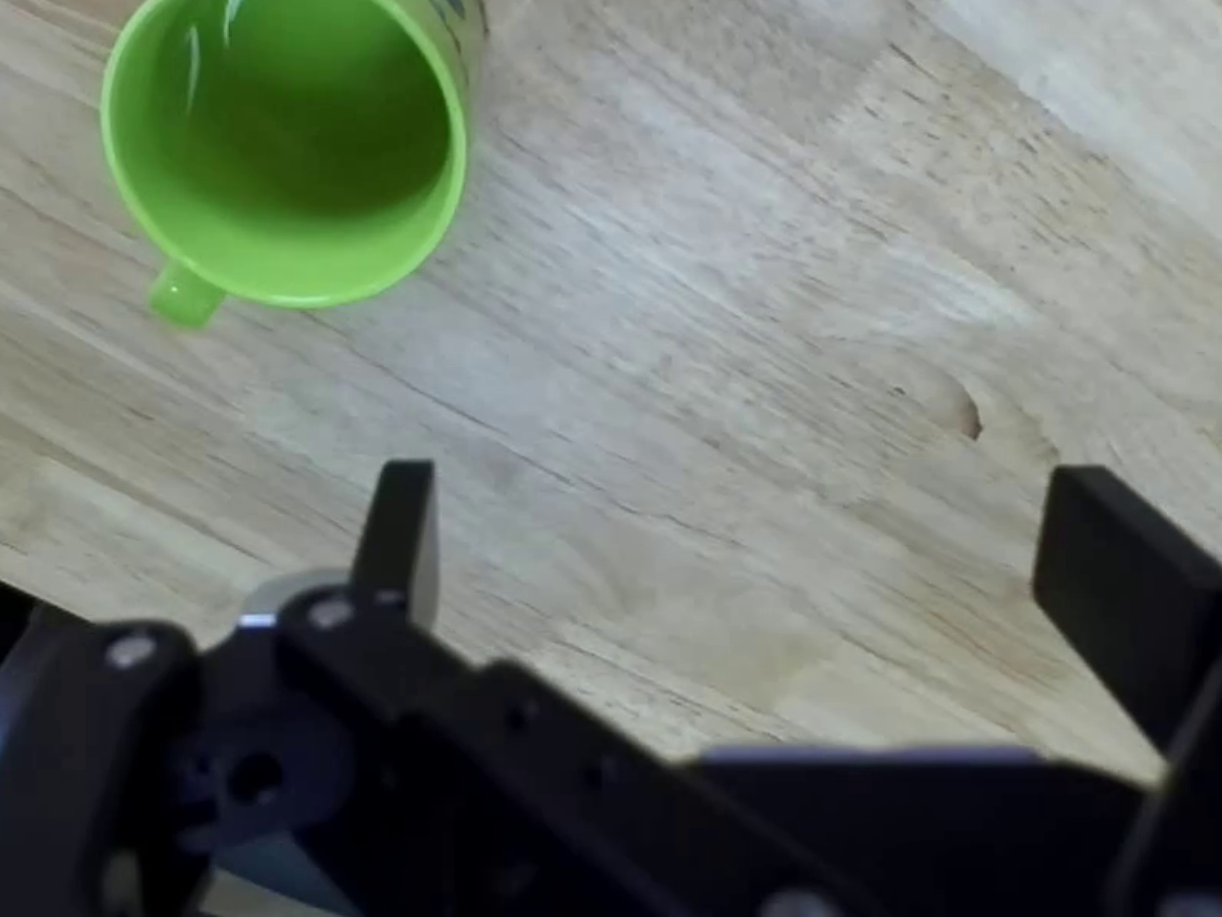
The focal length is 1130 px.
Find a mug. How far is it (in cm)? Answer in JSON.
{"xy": [292, 117], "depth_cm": 34.8}
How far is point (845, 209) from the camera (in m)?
0.371
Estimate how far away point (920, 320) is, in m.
0.391
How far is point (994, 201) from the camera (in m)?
0.368
